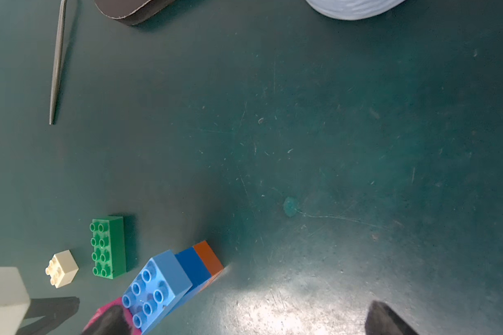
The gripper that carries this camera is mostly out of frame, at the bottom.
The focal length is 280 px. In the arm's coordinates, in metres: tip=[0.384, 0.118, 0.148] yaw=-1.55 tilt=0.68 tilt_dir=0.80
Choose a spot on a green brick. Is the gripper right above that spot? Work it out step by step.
Green brick: pixel (107, 228)
Where the gripper would land: (329, 236)
Error right in the image ≈ -0.248 m
Error up in the image ≈ -0.019 m (measured parallel to the ground, though from here the point appears above the landing spot)
Image right, in the arm's axes = (cos(yaw), sin(yaw)) = (cos(-1.55), sin(-1.55)) = (0.021, -1.000)
Image up, in the arm's axes = (-sin(yaw), cos(yaw)) = (1.000, 0.021)
Move = error right × image right + error up × image up = -0.248 × (0.021, -1.000) + (-0.019) × (1.000, 0.021) = (-0.024, 0.248) m
New position = tip + move = (0.384, 0.118) + (-0.024, 0.248) = (0.360, 0.366) m
Length of the move = √((-0.024)² + 0.248²) = 0.249 m
Lined up (within 0.02 m)? 0.249 ≥ 0.02, so no
